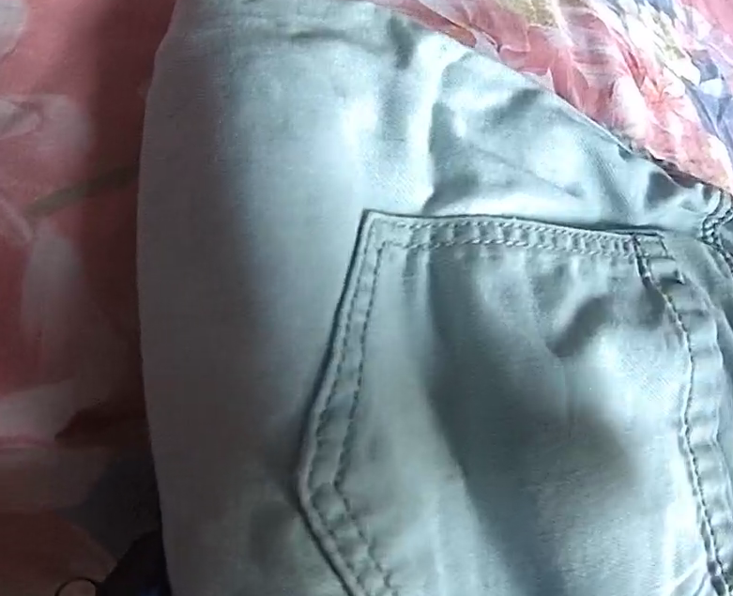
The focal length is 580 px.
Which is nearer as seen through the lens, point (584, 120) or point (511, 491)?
point (511, 491)

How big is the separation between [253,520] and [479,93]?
10.2 centimetres

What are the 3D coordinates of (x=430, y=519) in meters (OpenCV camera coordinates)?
(0.009, 0.036, 0.088)

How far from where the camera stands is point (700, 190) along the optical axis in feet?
0.488

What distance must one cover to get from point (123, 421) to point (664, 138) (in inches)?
11.01

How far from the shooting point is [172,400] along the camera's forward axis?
0.085 meters

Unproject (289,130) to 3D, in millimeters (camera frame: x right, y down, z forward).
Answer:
(-14, -29, 99)

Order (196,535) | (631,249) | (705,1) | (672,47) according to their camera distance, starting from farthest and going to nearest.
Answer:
(705,1) > (672,47) > (631,249) > (196,535)

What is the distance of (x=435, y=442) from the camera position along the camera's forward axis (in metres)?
0.094

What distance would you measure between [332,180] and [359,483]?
0.051m

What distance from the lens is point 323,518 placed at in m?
0.080

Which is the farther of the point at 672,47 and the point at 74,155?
the point at 672,47

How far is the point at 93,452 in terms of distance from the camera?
94 millimetres

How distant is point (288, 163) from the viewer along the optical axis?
9.7 cm

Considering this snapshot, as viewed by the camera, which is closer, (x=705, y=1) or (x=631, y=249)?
(x=631, y=249)

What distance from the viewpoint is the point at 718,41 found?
0.419 m

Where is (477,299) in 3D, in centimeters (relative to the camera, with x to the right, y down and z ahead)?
(2.1, 0.0, 10.7)

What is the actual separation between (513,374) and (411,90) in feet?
0.205

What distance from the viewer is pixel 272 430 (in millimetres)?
83

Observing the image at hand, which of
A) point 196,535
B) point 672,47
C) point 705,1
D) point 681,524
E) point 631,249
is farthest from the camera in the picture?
point 705,1

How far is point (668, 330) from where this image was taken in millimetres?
121

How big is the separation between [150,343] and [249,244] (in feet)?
0.074

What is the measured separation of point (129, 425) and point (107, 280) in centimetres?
2.9
